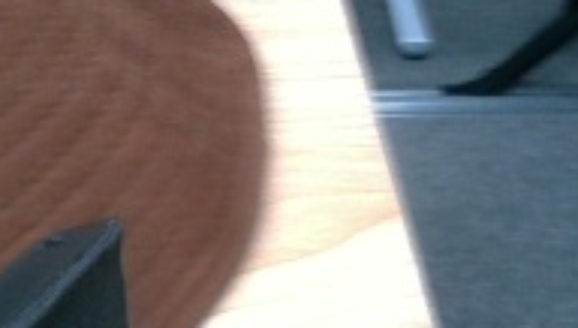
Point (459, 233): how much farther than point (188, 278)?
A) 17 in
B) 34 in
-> B)
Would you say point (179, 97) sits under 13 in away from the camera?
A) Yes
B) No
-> A)
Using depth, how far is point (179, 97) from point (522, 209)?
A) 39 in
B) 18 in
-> A)
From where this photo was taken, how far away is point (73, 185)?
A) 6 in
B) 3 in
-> A)
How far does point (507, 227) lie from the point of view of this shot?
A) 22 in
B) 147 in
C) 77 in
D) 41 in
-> D)
